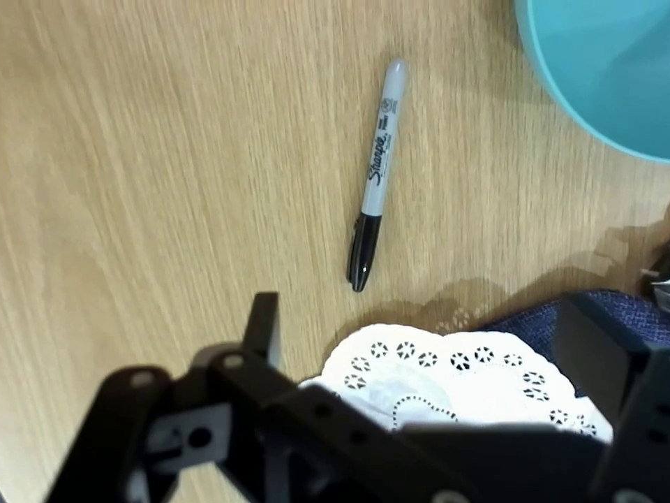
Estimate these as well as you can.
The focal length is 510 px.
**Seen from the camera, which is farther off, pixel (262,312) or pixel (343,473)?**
pixel (262,312)

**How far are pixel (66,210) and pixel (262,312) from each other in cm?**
21.4

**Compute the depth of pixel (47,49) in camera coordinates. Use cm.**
26.8

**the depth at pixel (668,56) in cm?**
28.3

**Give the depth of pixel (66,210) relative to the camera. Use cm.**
29.9

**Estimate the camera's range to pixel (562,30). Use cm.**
27.6

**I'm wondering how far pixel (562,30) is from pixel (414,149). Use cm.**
9.7

